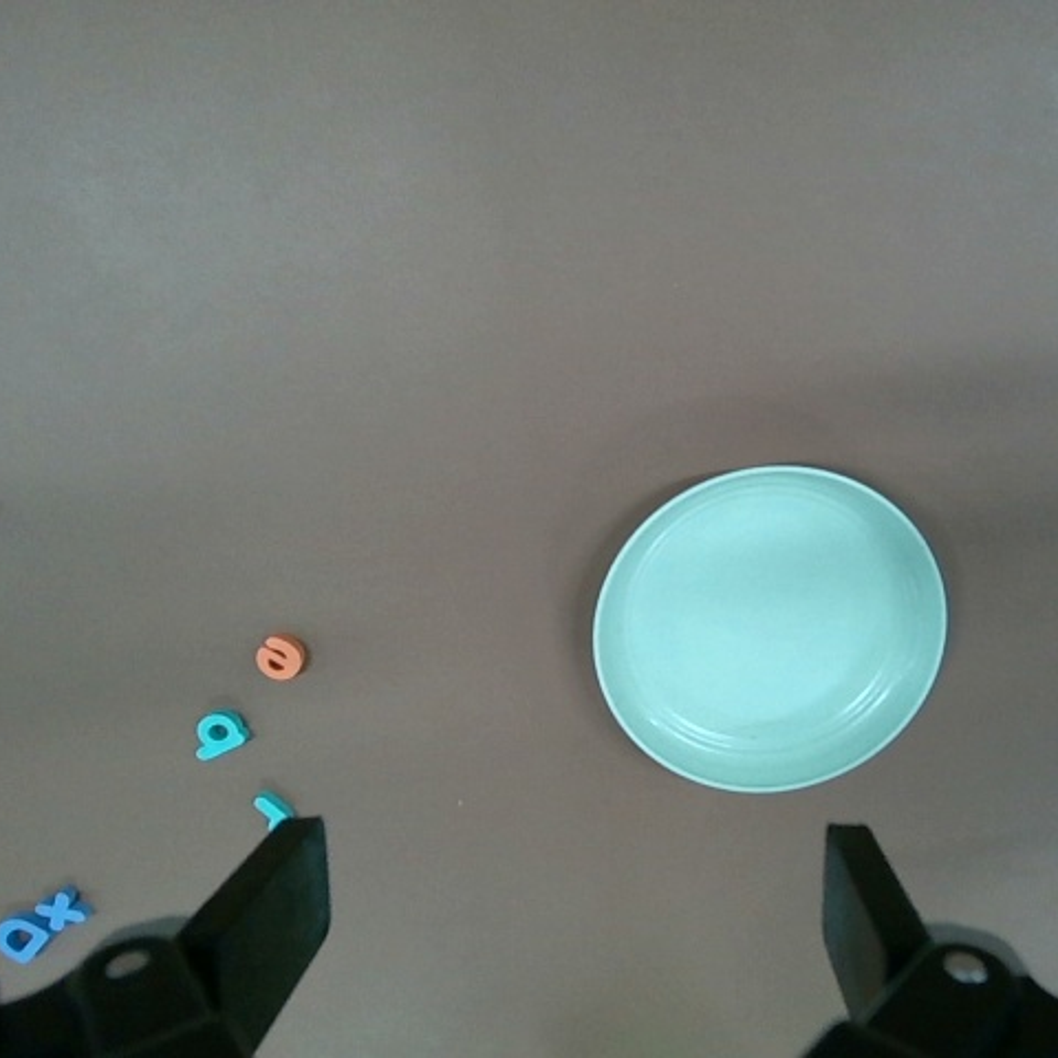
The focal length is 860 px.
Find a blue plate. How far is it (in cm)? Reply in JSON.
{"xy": [774, 607], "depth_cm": 49.3}
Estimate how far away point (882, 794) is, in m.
0.538
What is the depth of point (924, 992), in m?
0.101
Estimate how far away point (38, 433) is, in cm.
45.2
